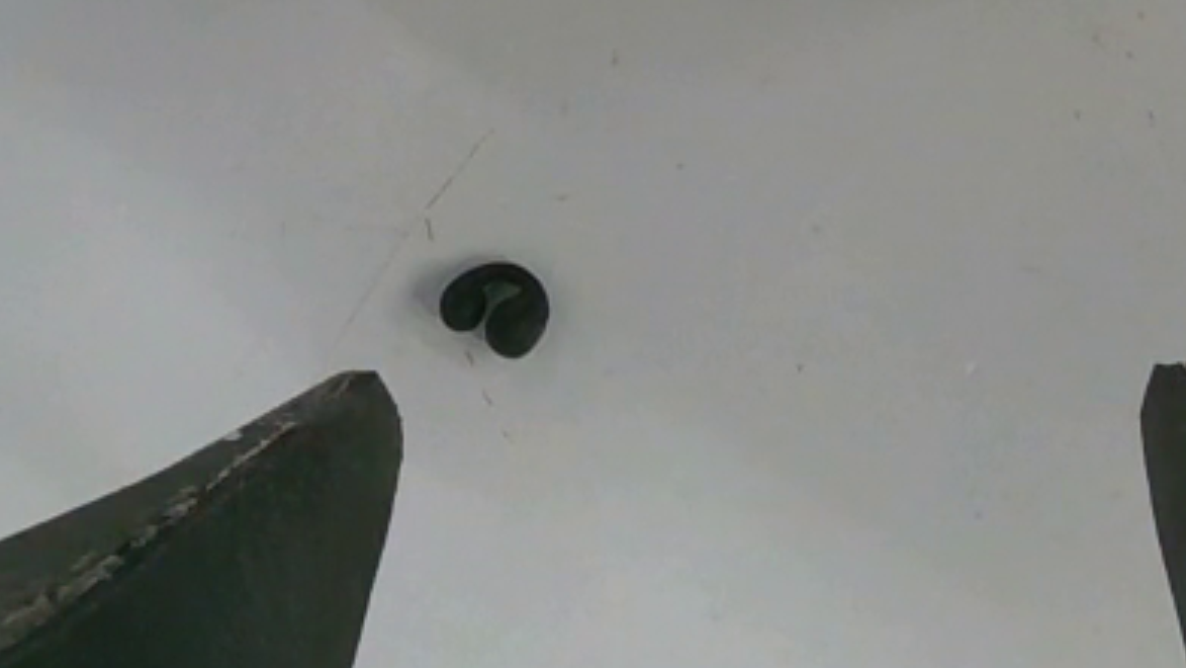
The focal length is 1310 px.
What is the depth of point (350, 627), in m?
0.135
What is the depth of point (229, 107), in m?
0.341
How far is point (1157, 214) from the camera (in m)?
0.345
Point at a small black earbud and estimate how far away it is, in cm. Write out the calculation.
Position in the image: (498, 296)
Opposite edges: (454, 282), (544, 327)
Size in pixels = √((544 − 454)² + (327 − 282)²) = 101 px
Real size ≈ 2.5 cm
Distance = focal length × real size / size in pixels = 1310 × 2.5 / 101 = 32.4 cm
